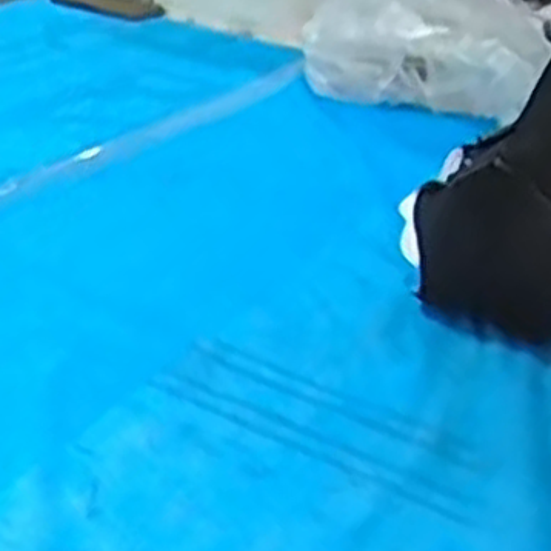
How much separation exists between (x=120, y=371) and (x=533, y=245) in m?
0.339

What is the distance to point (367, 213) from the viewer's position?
1.180 metres

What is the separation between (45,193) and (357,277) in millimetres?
353

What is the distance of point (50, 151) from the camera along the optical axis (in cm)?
125.1

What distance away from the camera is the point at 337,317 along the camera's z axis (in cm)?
95.9

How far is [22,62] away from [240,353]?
68.2 cm

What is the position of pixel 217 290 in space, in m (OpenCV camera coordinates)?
(-0.051, 0.013, 0.990)

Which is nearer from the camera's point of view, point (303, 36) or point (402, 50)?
point (402, 50)

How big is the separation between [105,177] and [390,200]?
1.025ft

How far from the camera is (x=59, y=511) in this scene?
69.8 centimetres

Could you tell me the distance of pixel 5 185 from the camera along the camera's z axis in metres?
1.142

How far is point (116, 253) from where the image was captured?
104.6 centimetres

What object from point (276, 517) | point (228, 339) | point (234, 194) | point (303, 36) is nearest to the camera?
point (276, 517)

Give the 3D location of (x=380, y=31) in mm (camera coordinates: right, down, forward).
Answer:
(126, -292, 1378)

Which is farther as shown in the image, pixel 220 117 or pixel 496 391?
pixel 220 117

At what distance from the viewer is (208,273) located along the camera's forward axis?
1.019 m

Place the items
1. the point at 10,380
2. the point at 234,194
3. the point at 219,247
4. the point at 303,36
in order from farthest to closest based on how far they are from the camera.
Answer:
the point at 303,36 > the point at 234,194 > the point at 219,247 > the point at 10,380

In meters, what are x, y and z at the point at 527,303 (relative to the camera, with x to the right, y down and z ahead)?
(0.201, 0.023, 0.908)

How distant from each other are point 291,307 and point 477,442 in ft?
0.723

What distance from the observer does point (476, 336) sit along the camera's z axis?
3.123ft

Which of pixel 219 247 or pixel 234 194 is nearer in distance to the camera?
pixel 219 247

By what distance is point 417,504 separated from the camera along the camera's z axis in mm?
758

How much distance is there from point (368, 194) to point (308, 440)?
1.532 feet
